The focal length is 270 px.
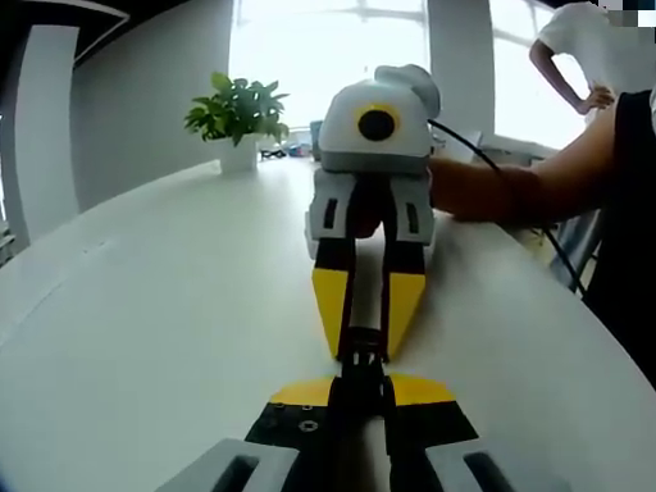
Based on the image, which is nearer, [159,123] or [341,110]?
[341,110]

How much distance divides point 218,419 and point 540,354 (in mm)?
184

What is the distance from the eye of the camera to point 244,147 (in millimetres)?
844

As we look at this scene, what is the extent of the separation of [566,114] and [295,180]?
9.436 feet

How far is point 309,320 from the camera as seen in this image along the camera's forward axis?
6.86 inches

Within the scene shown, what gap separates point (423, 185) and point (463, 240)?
129 millimetres

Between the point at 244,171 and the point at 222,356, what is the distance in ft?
2.656

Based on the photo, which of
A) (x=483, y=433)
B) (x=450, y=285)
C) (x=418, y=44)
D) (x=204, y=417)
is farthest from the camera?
(x=418, y=44)

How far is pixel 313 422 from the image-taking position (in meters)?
0.070

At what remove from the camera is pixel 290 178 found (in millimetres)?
642

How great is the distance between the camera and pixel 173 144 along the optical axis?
2072 mm

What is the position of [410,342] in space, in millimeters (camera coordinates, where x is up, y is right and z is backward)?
(-57, 48, -147)

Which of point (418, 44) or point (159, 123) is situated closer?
point (418, 44)

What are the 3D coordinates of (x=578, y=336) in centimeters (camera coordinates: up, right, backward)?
(-6.3, 17.1, -11.9)

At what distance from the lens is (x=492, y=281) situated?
19.5 cm

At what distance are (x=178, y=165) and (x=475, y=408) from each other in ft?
8.695

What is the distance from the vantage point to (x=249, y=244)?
0.972ft

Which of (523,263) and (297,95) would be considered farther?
(297,95)

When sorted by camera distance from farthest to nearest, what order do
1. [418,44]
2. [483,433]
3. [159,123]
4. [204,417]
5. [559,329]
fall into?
[159,123]
[418,44]
[559,329]
[204,417]
[483,433]

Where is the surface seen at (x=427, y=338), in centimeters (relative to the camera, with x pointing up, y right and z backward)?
(-5.6, 5.9, -14.8)

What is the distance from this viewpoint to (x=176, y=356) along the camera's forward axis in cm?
14.3

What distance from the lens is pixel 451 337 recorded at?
0.147 m

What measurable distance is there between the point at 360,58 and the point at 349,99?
2304mm
